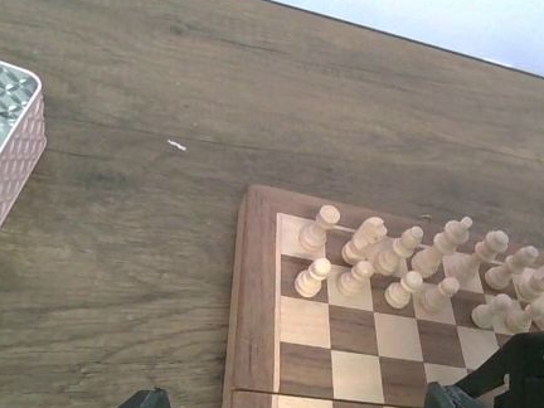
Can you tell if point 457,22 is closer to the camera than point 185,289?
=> no
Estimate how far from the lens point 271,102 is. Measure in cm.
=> 44.1
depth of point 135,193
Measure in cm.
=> 33.5
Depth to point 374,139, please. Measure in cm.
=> 45.5
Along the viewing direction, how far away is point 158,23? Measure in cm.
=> 46.1
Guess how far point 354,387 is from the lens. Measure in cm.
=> 26.6
